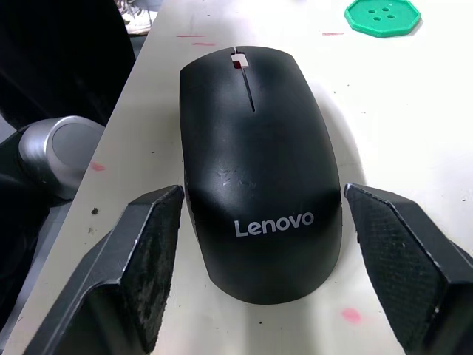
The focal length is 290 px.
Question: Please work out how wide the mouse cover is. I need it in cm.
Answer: 6.0

